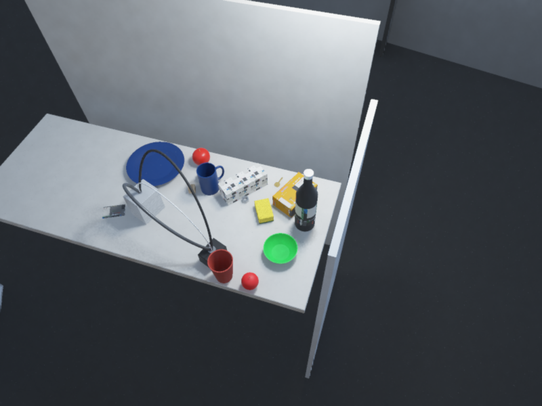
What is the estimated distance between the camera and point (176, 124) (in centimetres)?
203.8

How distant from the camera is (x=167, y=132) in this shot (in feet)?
6.94

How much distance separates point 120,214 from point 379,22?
1.15 metres

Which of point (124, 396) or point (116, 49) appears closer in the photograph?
point (116, 49)

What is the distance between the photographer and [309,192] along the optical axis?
1379mm

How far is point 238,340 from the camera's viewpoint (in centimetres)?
219.9

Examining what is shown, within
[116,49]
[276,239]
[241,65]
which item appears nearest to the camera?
[276,239]

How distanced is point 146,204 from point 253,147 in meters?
0.66

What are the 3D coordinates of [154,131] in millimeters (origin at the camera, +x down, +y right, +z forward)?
(-365, -597, 2145)

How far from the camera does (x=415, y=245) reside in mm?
2488

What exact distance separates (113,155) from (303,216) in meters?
0.88

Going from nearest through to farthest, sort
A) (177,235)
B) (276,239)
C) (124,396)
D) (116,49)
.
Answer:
(177,235)
(276,239)
(116,49)
(124,396)

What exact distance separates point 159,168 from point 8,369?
1389 millimetres

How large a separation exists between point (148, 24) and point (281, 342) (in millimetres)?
1616

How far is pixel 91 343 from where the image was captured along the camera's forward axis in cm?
220.8

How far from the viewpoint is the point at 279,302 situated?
140.1 centimetres

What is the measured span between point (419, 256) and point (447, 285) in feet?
0.73

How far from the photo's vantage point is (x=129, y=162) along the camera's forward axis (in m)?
1.74

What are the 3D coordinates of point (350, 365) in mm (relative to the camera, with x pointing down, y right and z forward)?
(820, 401, 2112)

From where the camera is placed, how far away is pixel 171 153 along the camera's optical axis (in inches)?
69.88

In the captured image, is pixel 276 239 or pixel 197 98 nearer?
pixel 276 239

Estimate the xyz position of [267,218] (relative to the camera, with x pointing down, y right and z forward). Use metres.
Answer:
(0.056, -0.014, 1.554)
